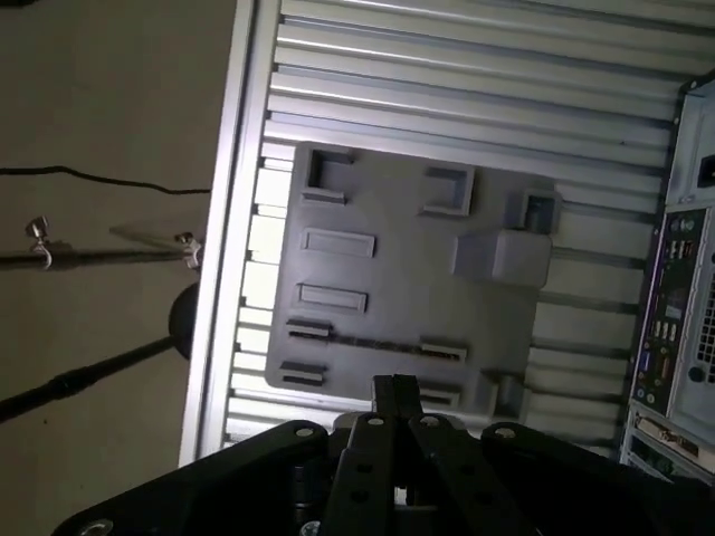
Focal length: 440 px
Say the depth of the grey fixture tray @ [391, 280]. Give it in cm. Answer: about 36.5 centimetres
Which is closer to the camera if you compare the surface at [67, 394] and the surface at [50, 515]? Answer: the surface at [67, 394]
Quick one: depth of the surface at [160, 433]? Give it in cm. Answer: about 116.8 centimetres
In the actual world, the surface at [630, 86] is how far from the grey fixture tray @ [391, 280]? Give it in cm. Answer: about 25.7 centimetres
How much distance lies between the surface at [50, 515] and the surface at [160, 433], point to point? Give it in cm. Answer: about 37.4 centimetres
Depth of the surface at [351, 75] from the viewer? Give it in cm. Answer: about 36.6 centimetres
